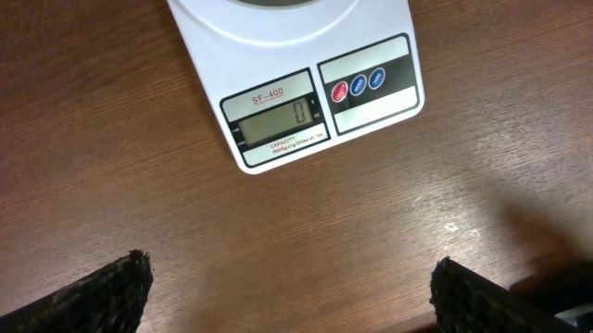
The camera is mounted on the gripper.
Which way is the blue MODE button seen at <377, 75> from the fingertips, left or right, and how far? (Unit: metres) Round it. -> 0.06 metres right
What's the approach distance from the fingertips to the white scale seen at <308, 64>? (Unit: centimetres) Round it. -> 15 centimetres
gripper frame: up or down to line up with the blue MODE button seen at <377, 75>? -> up
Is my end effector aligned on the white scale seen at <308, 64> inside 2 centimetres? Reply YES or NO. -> NO
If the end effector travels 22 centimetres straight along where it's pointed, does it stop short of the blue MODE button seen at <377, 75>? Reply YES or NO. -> NO
